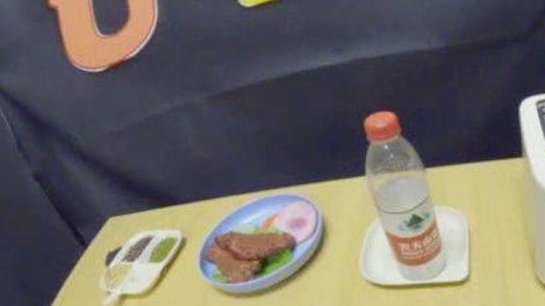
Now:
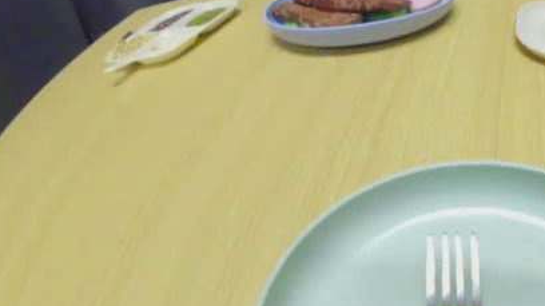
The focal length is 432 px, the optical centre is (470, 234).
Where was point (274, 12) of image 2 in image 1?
[206, 256]
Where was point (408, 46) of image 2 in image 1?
[293, 283]
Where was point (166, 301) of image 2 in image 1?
out of view
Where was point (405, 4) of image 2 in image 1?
[288, 243]
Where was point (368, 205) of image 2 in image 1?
out of view
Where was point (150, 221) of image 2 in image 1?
out of view
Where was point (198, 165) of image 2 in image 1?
out of view
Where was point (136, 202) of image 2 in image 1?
out of view
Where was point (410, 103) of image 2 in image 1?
out of view
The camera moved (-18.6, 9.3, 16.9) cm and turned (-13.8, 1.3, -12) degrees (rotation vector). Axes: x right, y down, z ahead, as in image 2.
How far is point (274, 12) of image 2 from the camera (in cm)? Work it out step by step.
Match in image 1: (206, 256)
Lens distortion: too large to triangulate
Estimated depth ≈ 35.4 cm
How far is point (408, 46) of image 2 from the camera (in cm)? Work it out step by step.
Match in image 1: (293, 283)
Lens distortion: too large to triangulate
Estimated depth ≈ 35.3 cm
